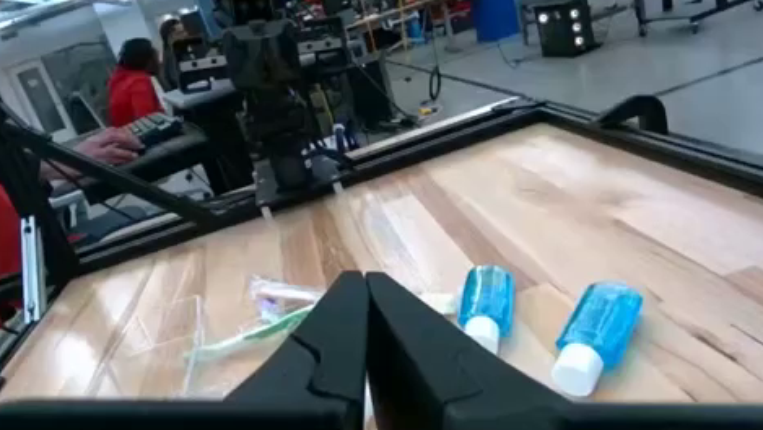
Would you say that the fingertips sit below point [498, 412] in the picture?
No.

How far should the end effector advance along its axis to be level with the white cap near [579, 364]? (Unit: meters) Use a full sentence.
The fingertips would draw even with the white cap near [579, 364] after a forward move of 0.153 m.

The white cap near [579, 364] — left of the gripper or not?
No.

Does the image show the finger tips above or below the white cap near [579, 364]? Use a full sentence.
In the image, the finger tips are above the white cap near [579, 364].

